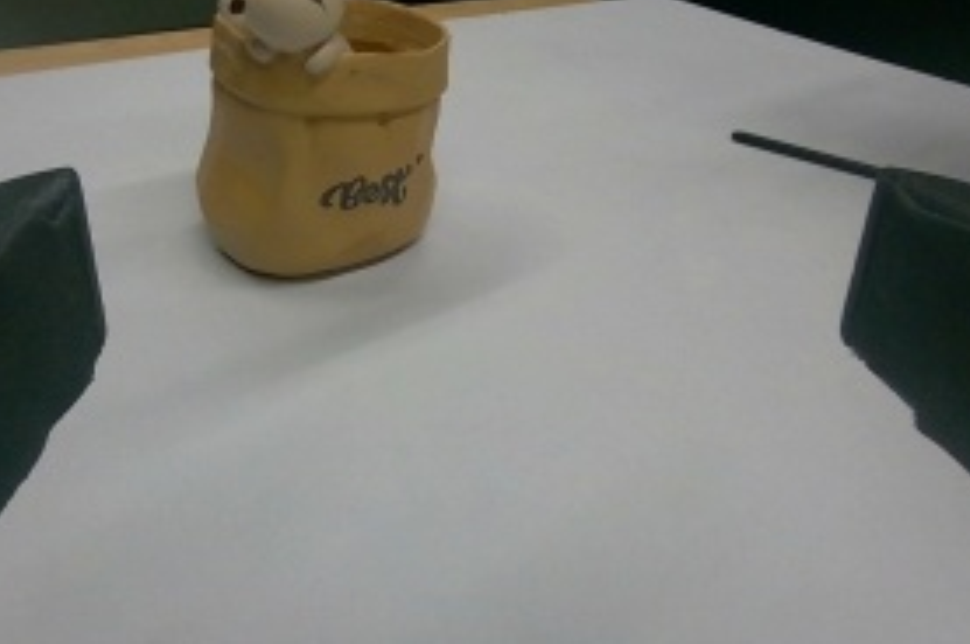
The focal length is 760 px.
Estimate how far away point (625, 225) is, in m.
0.312
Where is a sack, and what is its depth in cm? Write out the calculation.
Location: (313, 162)
Opposite edges: (213, 125), (429, 147)
Size in pixels = sqrt((429 - 213)**2 + (147 - 125)**2) = 217 px
Physical size ~ 7.0 cm
Distance = focal length * physical size / size in pixels = 760 * 7.0 / 217 = 24.5 cm
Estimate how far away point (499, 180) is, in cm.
33.7
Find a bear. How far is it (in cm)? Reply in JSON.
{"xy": [288, 5], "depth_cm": 20.3}
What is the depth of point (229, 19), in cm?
20.9
